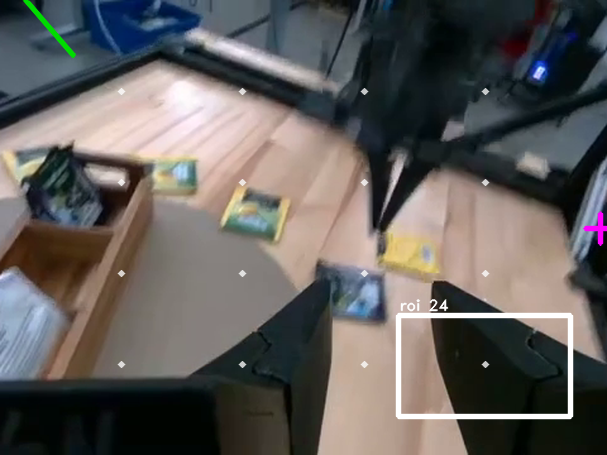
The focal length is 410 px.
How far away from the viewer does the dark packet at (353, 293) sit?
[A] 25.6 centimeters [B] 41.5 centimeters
[B]
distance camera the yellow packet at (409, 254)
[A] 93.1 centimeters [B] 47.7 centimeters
[B]
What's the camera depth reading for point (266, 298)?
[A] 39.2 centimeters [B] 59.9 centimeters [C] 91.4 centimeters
[A]
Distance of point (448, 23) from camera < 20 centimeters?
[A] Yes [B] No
[B]
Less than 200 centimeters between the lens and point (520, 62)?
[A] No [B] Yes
[A]
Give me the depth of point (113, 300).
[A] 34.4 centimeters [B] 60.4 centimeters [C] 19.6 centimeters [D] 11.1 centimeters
[A]
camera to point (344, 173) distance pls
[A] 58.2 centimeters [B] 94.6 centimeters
[A]
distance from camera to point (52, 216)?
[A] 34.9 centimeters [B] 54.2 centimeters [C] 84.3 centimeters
[A]
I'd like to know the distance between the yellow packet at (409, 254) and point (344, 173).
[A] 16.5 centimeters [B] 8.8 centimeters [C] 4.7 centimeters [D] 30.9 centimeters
[A]
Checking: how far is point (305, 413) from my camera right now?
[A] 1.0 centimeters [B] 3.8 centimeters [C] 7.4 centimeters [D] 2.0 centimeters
[C]
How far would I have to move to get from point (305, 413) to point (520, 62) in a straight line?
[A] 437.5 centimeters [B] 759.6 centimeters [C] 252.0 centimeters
[A]
